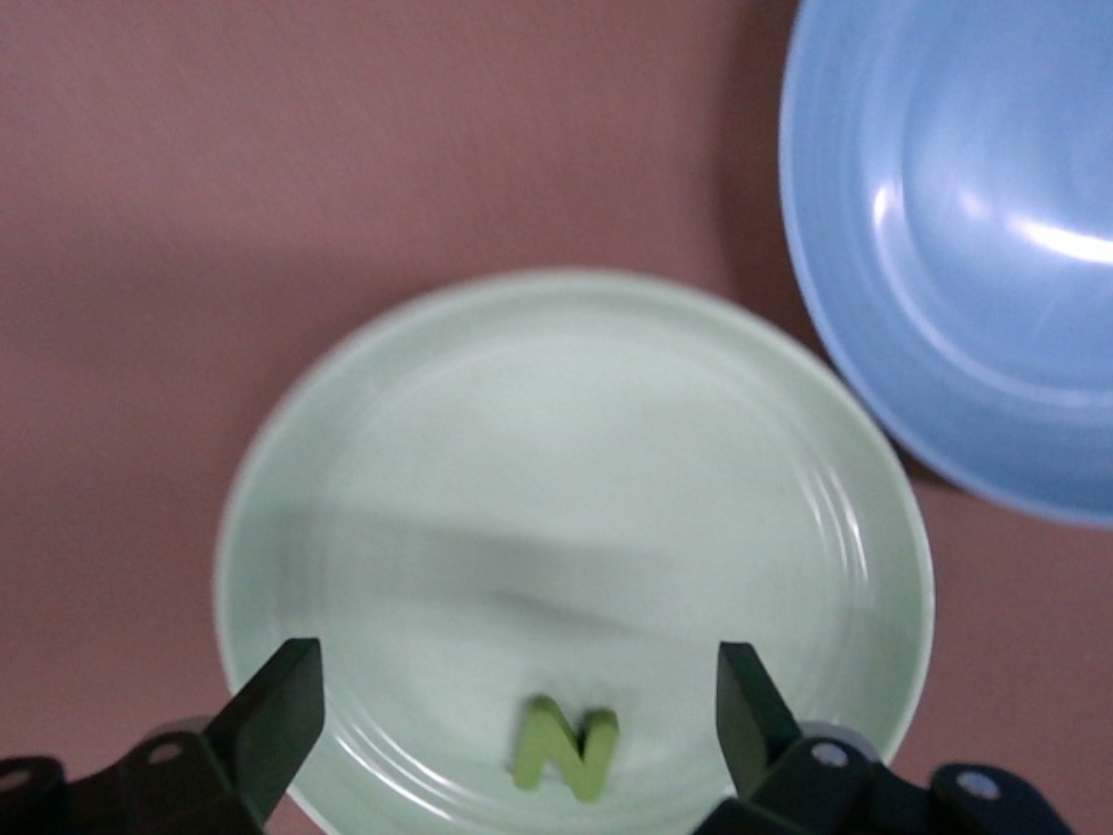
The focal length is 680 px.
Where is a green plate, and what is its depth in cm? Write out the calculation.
Pixel: (574, 487)
Edge pixels: (218, 553), (929, 553)
Span in the image = 929 - 218 = 711 px
True span ~ 19.0 cm
Depth = focal length * true span / span in the image = 680 * 19.0 / 711 = 18.2 cm
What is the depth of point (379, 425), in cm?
19.3
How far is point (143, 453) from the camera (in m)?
0.206
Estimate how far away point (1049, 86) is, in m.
0.169
